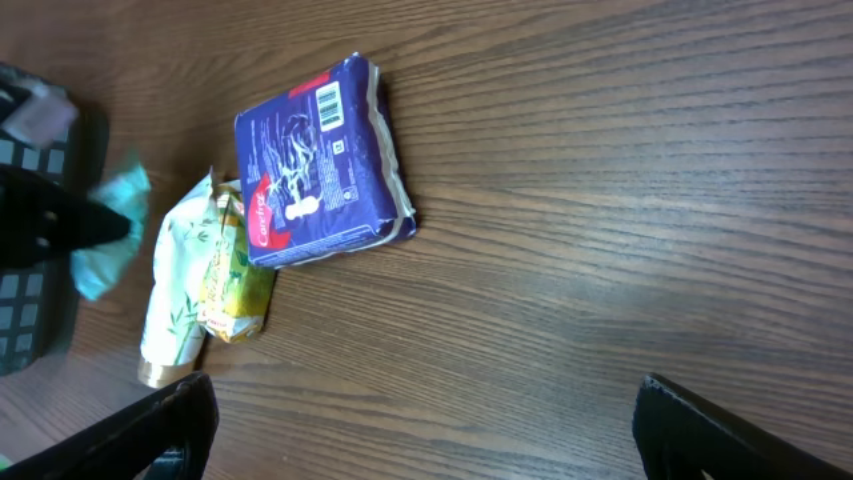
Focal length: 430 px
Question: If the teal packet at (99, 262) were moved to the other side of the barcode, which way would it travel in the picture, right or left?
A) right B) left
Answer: A)

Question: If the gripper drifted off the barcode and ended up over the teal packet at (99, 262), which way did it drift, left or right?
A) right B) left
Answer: B)

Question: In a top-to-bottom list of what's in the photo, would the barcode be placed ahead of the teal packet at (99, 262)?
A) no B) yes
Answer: B)

